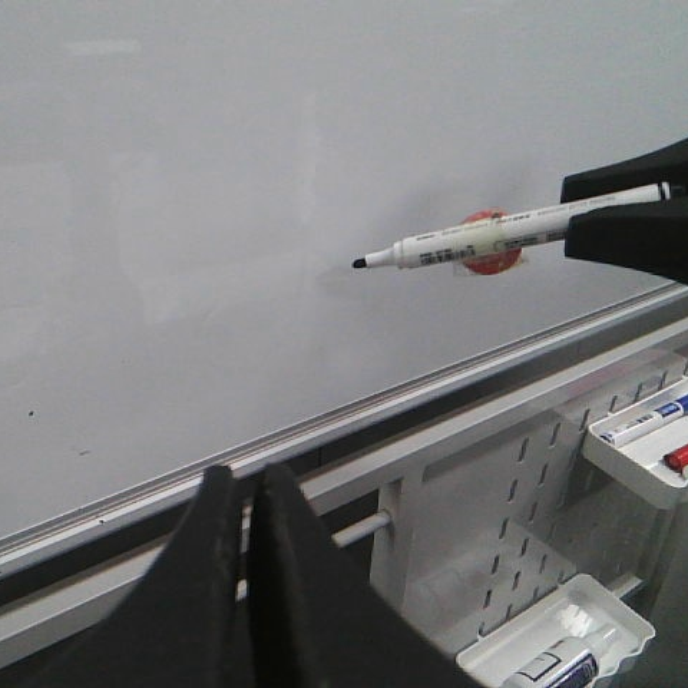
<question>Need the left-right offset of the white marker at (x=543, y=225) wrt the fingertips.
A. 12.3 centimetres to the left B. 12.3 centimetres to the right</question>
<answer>B</answer>
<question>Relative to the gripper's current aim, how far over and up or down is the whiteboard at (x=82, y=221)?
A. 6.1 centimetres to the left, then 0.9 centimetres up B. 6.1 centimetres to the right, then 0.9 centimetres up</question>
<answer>A</answer>
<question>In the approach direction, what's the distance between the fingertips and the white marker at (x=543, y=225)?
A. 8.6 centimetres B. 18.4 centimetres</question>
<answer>B</answer>
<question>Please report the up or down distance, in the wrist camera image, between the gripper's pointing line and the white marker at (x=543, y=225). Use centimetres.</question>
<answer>0.5 centimetres up</answer>
